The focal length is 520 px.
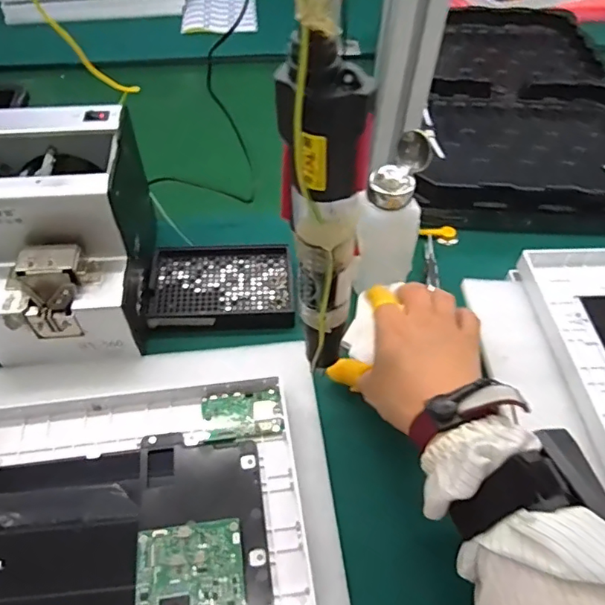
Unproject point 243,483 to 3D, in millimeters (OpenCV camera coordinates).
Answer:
(-45, 138, 388)

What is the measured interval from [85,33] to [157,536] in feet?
2.899

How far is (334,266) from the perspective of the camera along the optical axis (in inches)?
11.76

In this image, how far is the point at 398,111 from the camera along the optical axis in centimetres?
46.4

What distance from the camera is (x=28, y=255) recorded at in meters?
0.413

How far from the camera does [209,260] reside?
53.8 cm

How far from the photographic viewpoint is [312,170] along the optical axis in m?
0.246

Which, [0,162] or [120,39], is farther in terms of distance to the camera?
[120,39]

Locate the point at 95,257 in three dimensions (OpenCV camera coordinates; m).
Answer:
(-0.174, -0.036, 0.437)

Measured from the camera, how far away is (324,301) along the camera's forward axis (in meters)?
0.315

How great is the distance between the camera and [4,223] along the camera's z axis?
413 mm

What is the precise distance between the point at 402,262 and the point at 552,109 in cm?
39.2

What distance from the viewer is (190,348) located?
1.576 feet

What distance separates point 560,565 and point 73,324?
0.380 m

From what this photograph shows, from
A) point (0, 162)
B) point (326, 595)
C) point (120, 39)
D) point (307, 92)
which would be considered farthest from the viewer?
point (120, 39)

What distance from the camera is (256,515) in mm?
373

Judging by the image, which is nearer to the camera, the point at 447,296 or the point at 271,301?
the point at 447,296

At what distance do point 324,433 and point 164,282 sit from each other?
0.223 m

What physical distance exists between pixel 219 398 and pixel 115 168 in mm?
203

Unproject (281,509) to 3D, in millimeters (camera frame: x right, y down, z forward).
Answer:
(-16, 154, 377)

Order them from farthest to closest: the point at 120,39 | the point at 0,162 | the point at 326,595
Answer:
the point at 120,39 > the point at 0,162 > the point at 326,595

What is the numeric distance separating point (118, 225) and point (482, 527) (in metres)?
0.343
